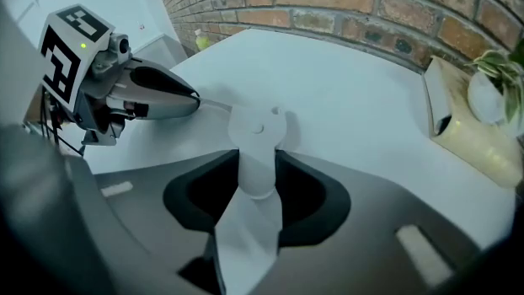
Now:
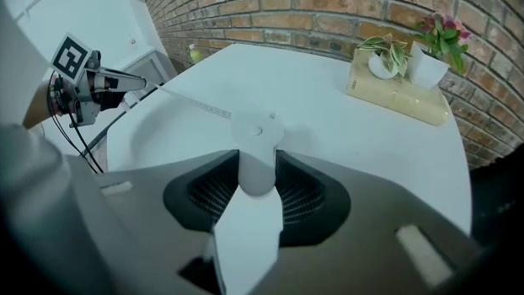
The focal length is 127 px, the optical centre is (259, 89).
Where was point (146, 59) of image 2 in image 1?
[154, 45]
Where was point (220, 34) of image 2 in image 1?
[231, 16]
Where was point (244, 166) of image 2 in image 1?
on the gripper
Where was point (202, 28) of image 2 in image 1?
[211, 9]
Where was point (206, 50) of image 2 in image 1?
[216, 36]
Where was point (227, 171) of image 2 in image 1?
on the gripper
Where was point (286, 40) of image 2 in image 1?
[327, 26]
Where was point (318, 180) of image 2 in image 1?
on the gripper
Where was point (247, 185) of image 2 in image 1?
on the gripper
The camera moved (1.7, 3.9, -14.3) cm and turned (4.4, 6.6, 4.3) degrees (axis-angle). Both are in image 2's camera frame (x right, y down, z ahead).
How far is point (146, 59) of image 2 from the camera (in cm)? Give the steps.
In image 1: (154, 45)
Lens distortion: too large to triangulate
Depth by eye ≈ 90.2 cm
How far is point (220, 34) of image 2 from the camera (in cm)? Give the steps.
In image 1: (231, 16)
Lens distortion: too large to triangulate
Depth by eye ≈ 60.6 cm
